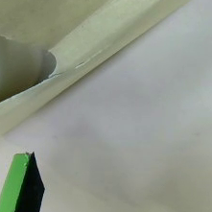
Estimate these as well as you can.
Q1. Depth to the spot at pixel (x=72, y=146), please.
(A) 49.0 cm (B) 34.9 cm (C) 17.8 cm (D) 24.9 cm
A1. (D) 24.9 cm

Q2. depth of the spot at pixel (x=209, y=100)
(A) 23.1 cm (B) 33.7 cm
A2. (A) 23.1 cm

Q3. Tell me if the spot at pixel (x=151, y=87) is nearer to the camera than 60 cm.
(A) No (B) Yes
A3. (B) Yes

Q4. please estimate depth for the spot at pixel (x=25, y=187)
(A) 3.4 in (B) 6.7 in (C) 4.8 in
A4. (C) 4.8 in

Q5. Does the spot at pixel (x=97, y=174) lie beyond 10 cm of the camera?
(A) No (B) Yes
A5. (B) Yes

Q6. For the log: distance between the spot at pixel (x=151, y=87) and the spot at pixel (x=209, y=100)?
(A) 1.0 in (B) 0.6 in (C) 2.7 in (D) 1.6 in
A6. (D) 1.6 in

